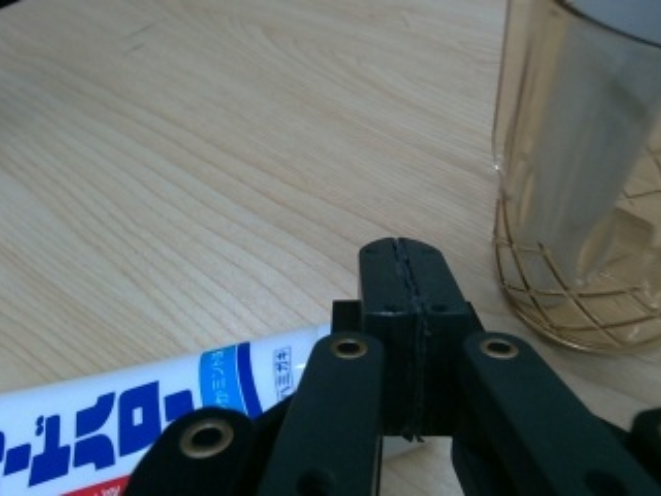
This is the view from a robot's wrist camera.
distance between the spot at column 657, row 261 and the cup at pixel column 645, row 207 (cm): 2.0
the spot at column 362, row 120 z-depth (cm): 23.1
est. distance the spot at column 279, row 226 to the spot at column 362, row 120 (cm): 7.8
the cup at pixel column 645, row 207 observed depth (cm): 9.9
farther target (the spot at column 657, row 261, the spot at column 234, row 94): spot at column 234, row 94
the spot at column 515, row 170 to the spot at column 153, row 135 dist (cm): 19.6
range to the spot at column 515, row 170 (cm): 12.2
